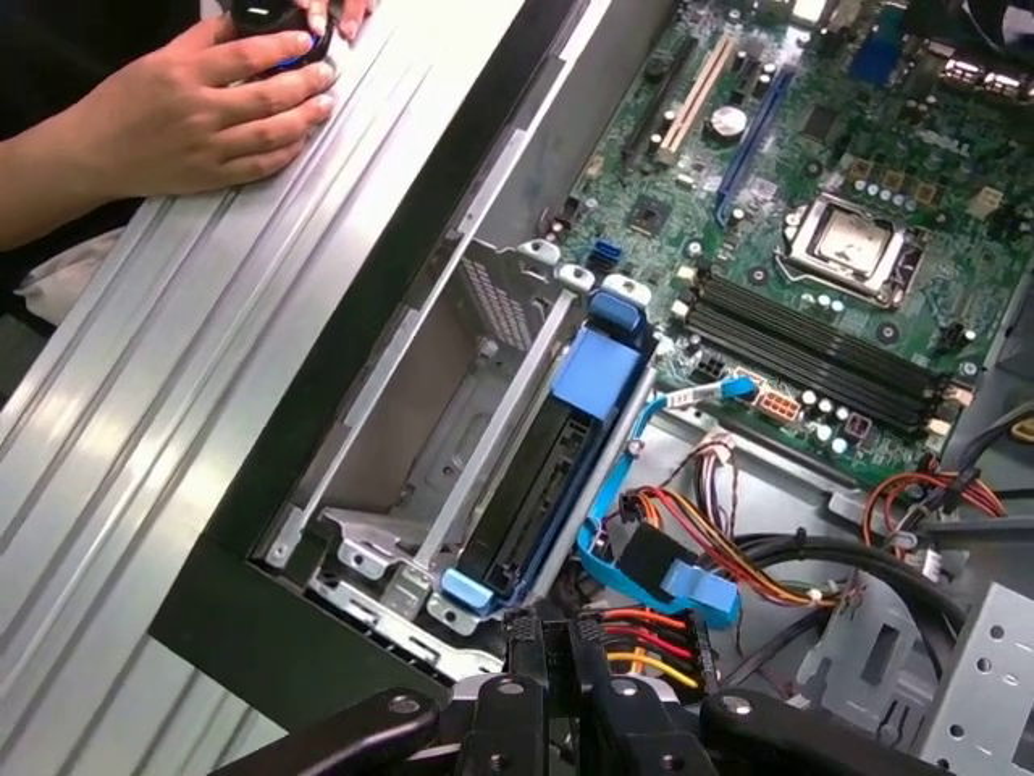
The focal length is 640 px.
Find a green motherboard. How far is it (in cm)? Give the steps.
Location: (849, 136)
Endpoints: (618, 109), (1004, 315)
Apparent span = sqrt((1004 - 618)**2 + (315 - 109)**2) = 438 px
Real span ~ 25.1 cm
Depth = focal length * real span / apparent span = 640 * 25.1 / 438 = 36.7 cm
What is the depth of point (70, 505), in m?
0.402
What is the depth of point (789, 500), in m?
0.348
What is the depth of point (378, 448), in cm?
29.9
